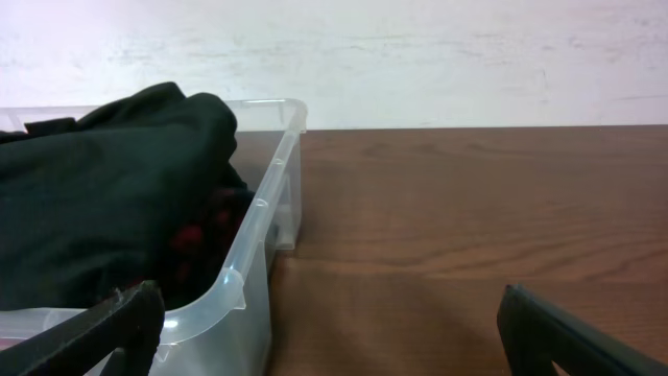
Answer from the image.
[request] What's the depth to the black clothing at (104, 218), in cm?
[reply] That's 17.9 cm.
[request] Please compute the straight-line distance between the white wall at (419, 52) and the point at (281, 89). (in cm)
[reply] Roughly 23.3 cm.
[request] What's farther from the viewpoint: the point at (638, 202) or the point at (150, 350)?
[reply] The point at (638, 202) is the more distant one.
